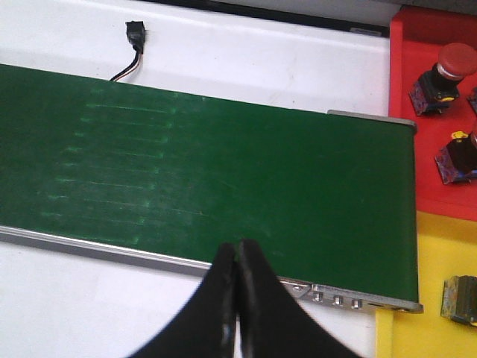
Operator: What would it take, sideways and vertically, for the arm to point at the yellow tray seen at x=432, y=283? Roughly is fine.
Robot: right by 7 in; down by 5 in
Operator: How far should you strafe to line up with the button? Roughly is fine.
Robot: right by 7 in
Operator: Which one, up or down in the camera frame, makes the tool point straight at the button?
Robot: down
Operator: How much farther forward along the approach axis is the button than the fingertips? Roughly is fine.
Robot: approximately 6 in
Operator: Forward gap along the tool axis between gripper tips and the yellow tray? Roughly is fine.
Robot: approximately 7 in
